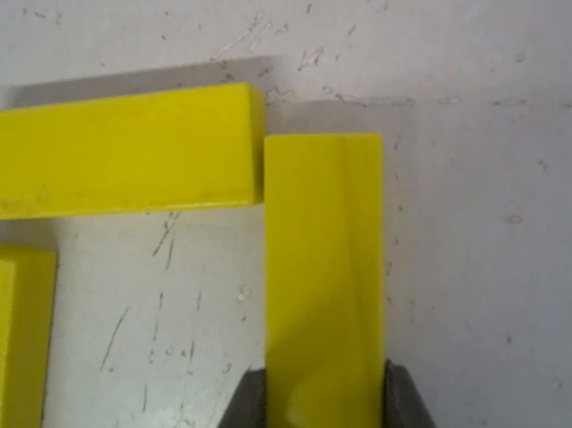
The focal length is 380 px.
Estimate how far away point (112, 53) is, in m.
0.116
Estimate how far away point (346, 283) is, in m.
0.089
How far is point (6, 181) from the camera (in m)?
0.104
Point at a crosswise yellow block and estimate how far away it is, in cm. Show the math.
Position in the image: (106, 150)
Endpoints: (107, 98), (114, 213)
Apparent size = √((114 - 107)² + (213 - 98)²) = 115 px
True size ≈ 2.8 cm
Depth = focal length · true size / apparent size = 380 · 2.8 / 115 = 9.3 cm
